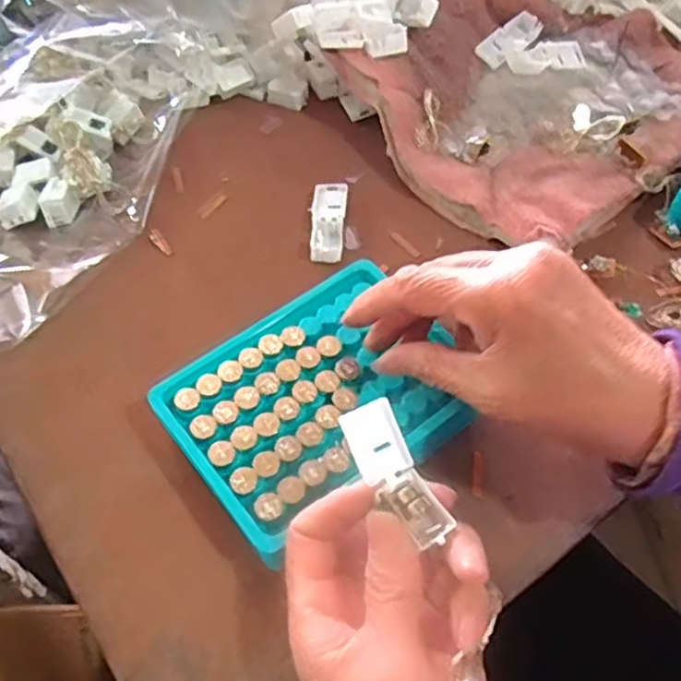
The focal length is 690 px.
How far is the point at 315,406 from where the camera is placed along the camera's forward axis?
30.9cm

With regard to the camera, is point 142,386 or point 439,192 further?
point 439,192

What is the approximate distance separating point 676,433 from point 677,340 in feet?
0.133

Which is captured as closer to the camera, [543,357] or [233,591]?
[543,357]

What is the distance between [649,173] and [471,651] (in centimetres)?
31.1

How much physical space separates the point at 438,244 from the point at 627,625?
0.285 metres

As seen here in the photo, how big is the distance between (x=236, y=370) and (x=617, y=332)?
0.164 meters

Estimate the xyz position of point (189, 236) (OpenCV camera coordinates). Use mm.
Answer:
(-89, -61, 404)

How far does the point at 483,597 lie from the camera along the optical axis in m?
0.245

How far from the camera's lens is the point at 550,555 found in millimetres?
304

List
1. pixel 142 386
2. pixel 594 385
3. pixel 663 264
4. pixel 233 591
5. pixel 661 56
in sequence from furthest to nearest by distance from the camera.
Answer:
pixel 661 56
pixel 663 264
pixel 142 386
pixel 233 591
pixel 594 385

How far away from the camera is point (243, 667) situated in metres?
0.273

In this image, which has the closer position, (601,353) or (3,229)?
(601,353)

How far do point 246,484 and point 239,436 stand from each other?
22 mm

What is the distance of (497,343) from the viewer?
25.8 centimetres

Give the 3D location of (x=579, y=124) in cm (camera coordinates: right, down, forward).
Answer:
(15.4, -13.9, 44.2)

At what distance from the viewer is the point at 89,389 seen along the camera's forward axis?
0.340 metres

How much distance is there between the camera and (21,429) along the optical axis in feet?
1.081

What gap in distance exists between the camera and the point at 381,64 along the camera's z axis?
42.5 centimetres

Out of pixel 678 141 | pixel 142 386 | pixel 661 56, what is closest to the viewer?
pixel 142 386

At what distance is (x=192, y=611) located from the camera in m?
0.286

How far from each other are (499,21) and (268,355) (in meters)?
0.315

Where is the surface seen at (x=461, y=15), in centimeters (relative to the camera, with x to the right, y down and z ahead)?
(8.3, -22.2, 46.9)
